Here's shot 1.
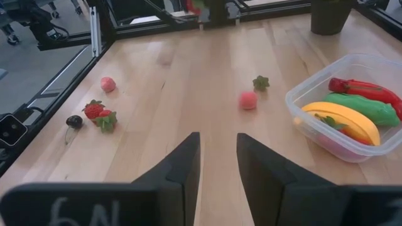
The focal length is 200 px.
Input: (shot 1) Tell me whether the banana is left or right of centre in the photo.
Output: Right.
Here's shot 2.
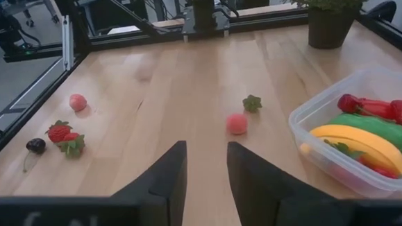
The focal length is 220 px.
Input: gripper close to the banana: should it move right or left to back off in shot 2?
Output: Left.
